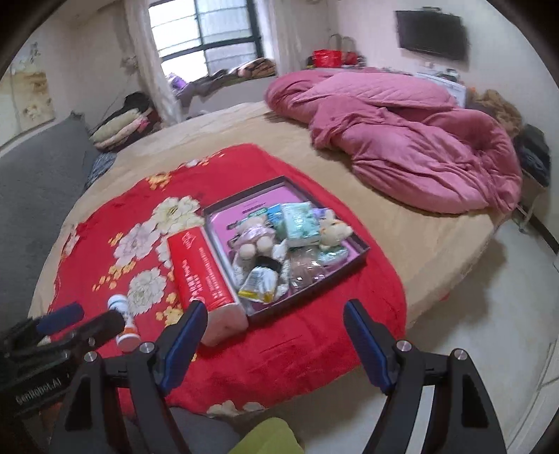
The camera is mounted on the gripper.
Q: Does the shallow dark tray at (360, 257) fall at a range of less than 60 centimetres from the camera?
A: yep
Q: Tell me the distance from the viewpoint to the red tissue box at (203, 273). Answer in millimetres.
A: 282 millimetres
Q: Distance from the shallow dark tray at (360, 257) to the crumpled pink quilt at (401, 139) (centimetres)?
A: 35.1 centimetres
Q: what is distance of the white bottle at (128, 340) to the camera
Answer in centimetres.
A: 25.6 centimetres
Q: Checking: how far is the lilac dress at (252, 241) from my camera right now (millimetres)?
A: 316 millimetres
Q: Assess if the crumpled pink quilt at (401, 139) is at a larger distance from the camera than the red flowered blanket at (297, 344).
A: yep
